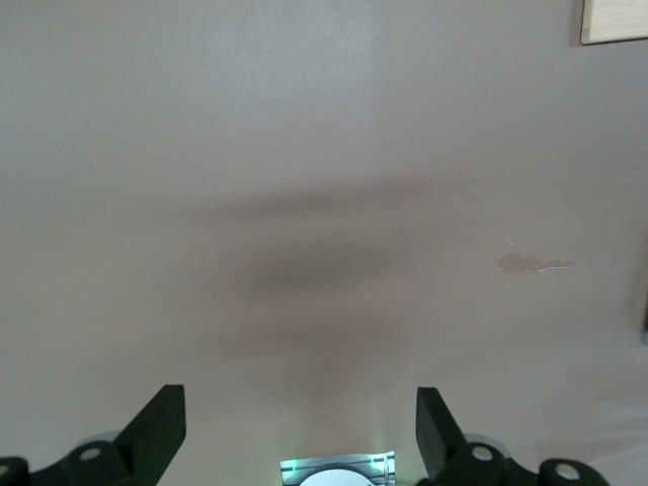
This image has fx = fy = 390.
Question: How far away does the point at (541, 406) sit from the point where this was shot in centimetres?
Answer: About 64.1 centimeters

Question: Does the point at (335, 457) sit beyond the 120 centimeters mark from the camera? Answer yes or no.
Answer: No

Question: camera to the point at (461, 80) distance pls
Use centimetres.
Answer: About 47.3 centimeters

